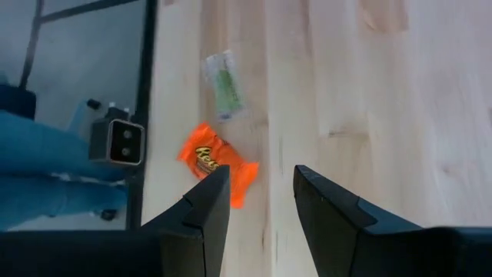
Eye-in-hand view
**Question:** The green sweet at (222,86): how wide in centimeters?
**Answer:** 2.7 cm

